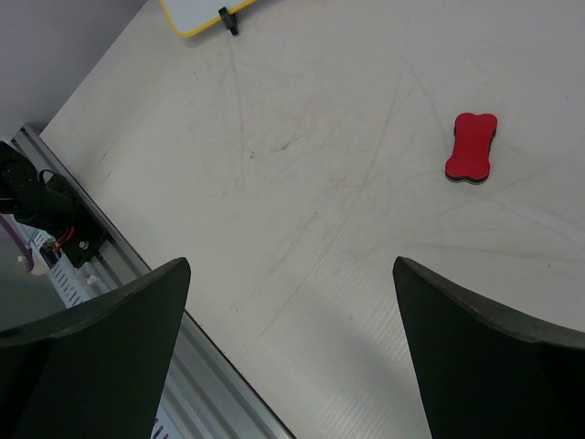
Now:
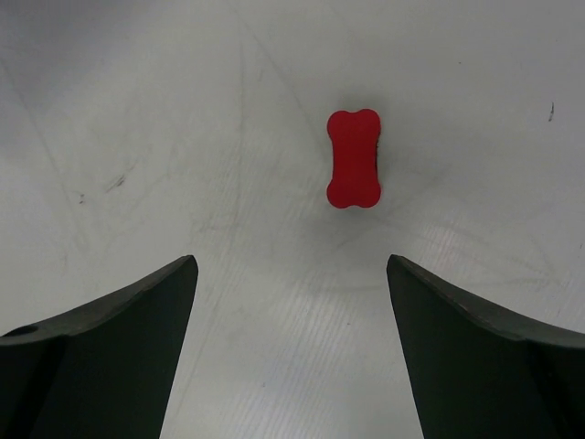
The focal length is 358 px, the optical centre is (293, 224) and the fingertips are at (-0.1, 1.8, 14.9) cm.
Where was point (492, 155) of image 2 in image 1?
out of view
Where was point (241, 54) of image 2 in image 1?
[399, 79]
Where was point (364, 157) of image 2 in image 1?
[480, 145]
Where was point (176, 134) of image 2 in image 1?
[337, 122]
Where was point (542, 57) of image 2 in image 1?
out of view
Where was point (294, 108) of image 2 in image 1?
[430, 114]
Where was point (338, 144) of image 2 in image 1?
[460, 134]
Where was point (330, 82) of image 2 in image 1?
[461, 100]
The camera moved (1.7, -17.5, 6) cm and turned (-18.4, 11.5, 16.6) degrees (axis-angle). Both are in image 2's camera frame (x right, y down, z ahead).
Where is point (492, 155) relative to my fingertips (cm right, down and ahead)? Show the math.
Same point in image 1: out of view, so can't triangulate
Depth by eye ≈ 25.7 cm
Right of the camera = (x − centre x) × depth / focal length = (492 − 293) × 25.7 / 358 = 14.3 cm
Down from the camera = (y − centre y) × depth / focal length = (155 − 224) × 25.7 / 358 = -5.0 cm
From the fingertips = (right, down, depth) − fingertips = (14.3, -5.0, 25.7) − (-0.1, 1.8, 14.9) = (14.4, -6.8, 10.8) cm
Is that point where the fingertips would close? no
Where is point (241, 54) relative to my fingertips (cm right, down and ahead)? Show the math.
Same point in image 1: (399, 79)
Lens distortion: small
Without the rotation = (399, 79) rotated by (18.4, -11.5, -16.6) degrees = (267, -93)
Shift in y = -93 − 54 = -147 px
Pixels from centre = -93 − 224 = -317 px
Depth = (focal length × move down − pixels from centre × move ahead) / shift = (358 × (-17.5) − (-317) × 6) / (-147) = (-6265 − (-1902)) / (-147) = -4363 / (-147) = 29.7 cm
Right of the camera = (x − centre x) × depth / focal length = (241 − 293) × 29.7 / 358 = -4.3 cm
Down from the camera = (y − centre y) × depth / focal length = (54 − 224) × 29.7 / 358 = -14.1 cm
From the fingertips = (right, down, depth) − fingertips = (-4.3, -14.1, 29.7) − (-0.1, 1.8, 14.9) = (-4.2, -15.9, 14.8) cm
Is that point where the fingertips would close? no
